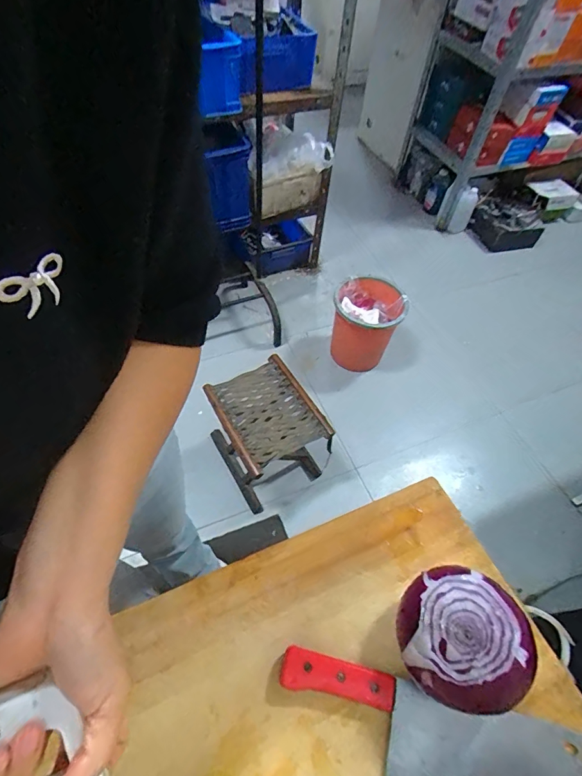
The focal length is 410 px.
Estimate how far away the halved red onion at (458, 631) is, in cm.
36.2
